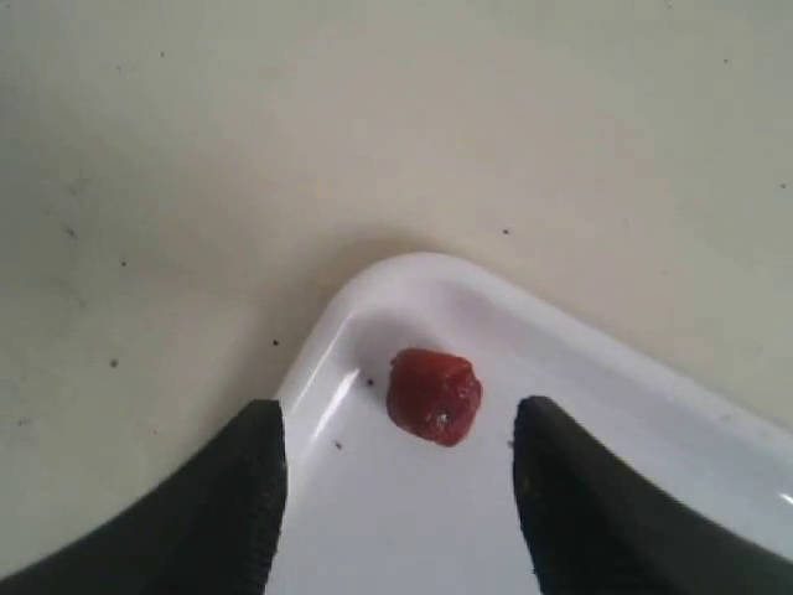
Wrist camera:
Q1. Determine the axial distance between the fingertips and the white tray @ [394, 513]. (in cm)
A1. Still 3.2 cm.

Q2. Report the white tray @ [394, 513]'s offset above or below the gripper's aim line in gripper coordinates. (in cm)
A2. Go 4.6 cm down.

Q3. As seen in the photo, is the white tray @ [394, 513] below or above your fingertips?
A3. The white tray @ [394, 513] appears below the fingertips in the photo.

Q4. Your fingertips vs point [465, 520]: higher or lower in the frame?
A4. In the frame, the fingertips appear higher than point [465, 520].

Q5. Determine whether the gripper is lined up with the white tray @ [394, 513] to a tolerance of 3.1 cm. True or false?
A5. False

